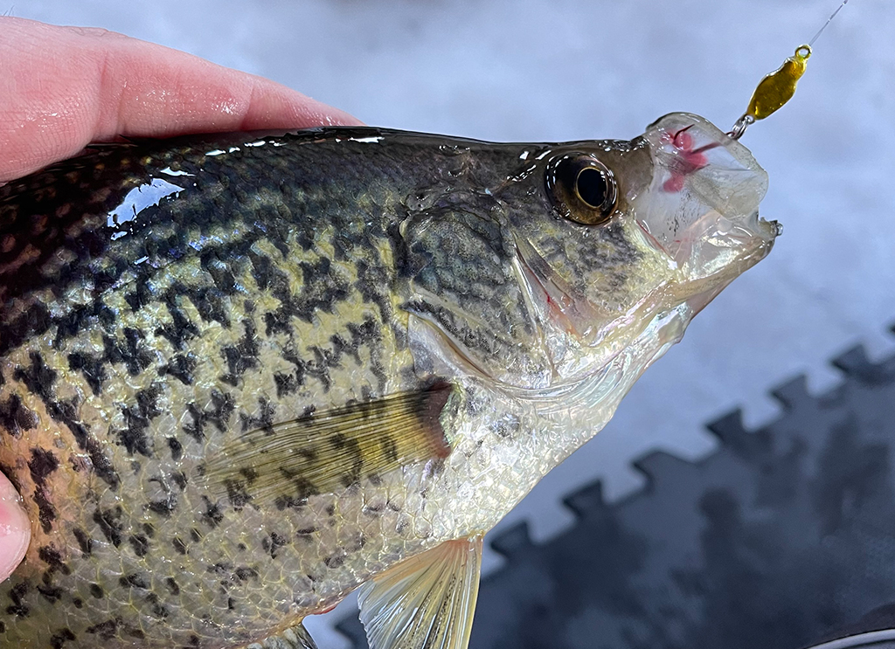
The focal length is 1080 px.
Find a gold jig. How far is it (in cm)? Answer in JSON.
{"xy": [773, 90], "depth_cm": 20.6}
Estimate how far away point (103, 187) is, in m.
0.182
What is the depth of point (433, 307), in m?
0.182
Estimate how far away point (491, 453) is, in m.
0.187
